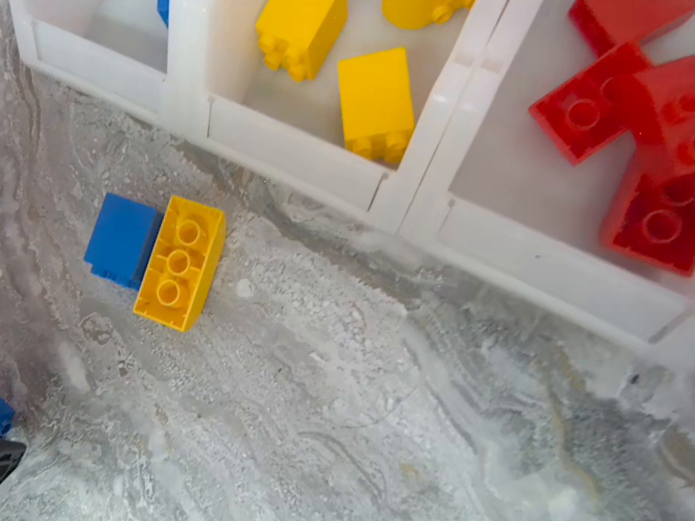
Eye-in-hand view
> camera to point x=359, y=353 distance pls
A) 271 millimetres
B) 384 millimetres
A)
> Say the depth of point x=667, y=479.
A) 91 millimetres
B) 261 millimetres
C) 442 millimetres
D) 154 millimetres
B)
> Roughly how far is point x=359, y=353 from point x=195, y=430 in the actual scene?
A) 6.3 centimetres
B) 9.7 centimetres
B)
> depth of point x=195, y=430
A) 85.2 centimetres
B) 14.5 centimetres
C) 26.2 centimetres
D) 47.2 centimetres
C)
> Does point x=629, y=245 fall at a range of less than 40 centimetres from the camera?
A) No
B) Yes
B)
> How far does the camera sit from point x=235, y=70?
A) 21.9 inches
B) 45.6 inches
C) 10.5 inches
C)
